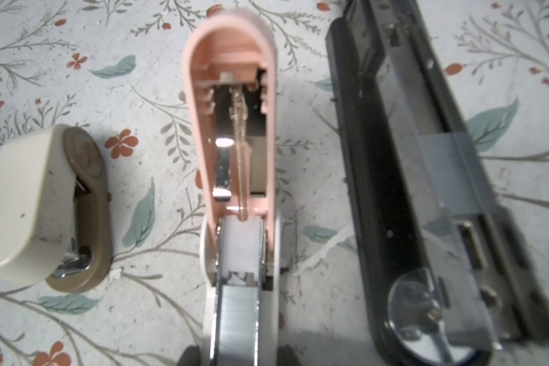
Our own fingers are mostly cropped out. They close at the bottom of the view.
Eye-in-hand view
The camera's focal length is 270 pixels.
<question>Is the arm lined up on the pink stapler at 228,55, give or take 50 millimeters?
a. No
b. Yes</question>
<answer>a</answer>
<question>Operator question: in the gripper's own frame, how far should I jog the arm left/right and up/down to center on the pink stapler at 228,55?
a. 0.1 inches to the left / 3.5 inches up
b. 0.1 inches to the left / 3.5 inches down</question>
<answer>a</answer>
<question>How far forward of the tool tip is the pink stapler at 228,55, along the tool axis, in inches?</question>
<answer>0.3 inches</answer>
